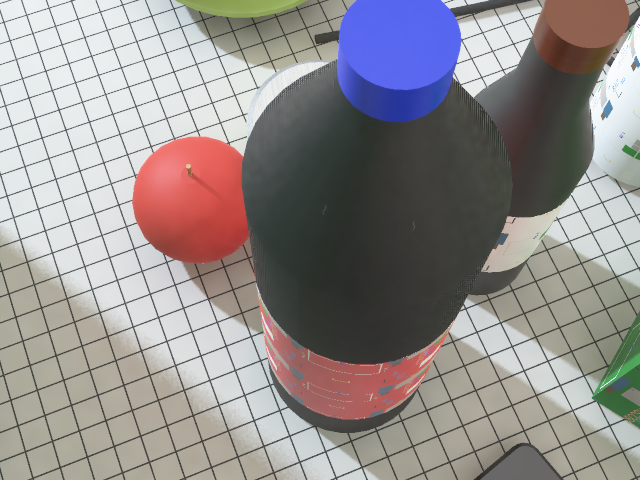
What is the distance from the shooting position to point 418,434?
501mm

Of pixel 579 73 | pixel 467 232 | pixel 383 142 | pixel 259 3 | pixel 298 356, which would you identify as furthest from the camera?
pixel 259 3

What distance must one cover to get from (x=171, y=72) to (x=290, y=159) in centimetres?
33.2

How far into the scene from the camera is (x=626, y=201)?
55.3 centimetres

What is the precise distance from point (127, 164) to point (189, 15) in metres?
0.111

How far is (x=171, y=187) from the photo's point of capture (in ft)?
1.581

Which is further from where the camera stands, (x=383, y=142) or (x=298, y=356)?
(x=298, y=356)

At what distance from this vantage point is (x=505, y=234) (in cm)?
44.3

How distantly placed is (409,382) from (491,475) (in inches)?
3.92

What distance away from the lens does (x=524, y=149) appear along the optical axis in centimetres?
38.3

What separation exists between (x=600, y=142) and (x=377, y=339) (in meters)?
0.276

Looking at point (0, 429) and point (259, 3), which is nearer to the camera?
point (0, 429)

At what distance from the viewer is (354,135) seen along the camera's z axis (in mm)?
247

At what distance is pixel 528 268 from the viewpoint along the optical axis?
537 mm

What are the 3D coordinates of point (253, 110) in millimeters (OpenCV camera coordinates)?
(-38, -75, 532)

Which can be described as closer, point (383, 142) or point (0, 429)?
point (383, 142)

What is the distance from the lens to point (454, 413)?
505mm

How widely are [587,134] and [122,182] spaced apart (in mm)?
283

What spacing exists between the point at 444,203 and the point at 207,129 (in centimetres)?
32.5

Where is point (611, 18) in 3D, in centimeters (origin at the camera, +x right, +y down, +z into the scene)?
(10.2, -7.8, 32.5)

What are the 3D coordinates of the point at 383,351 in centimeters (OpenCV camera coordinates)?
(2.3, 4.1, 34.0)

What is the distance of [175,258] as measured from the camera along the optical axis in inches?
19.86

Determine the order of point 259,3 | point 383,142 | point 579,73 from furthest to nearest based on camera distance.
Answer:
point 259,3
point 579,73
point 383,142
